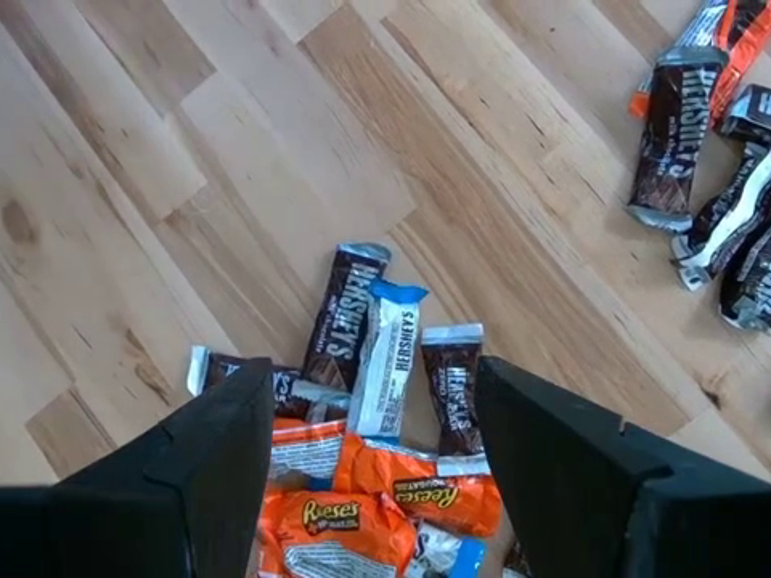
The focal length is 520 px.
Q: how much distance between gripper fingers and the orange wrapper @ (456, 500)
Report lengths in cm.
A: 17.9
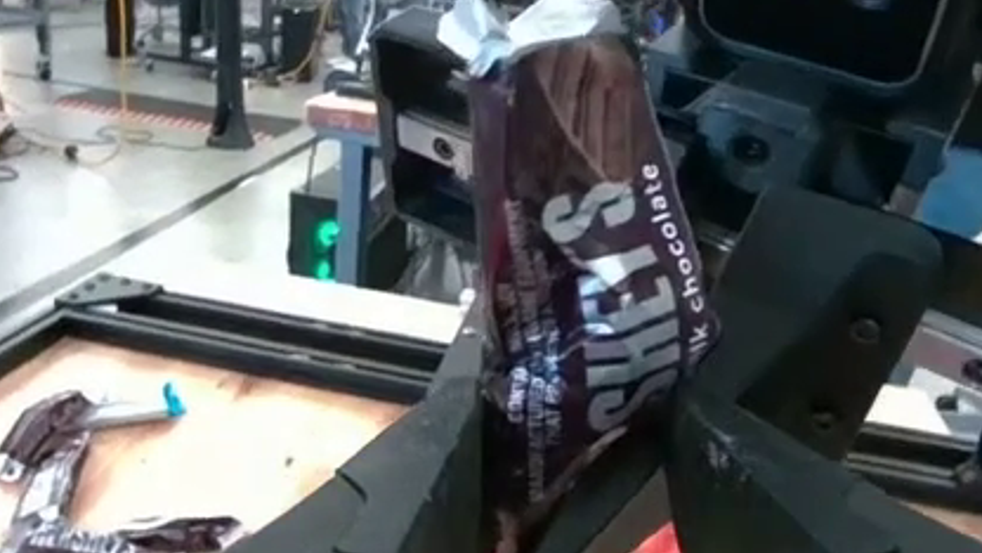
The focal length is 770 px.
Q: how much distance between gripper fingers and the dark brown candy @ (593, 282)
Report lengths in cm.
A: 2.2
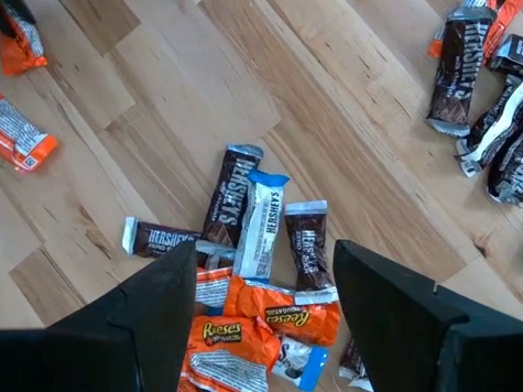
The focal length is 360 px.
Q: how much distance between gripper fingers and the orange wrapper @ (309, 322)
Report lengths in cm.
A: 17.2
